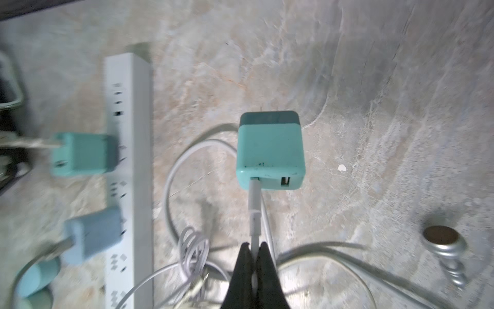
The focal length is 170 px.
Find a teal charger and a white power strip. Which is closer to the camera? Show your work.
Teal charger: pixel (270, 147), depth ~ 10.4 cm
White power strip: pixel (127, 71), depth ~ 21.7 cm
Compare the depths: 10.4 < 21.7
Closer to the camera: teal charger
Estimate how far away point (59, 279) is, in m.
0.266
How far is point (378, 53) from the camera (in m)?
0.188
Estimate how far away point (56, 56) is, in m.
0.277
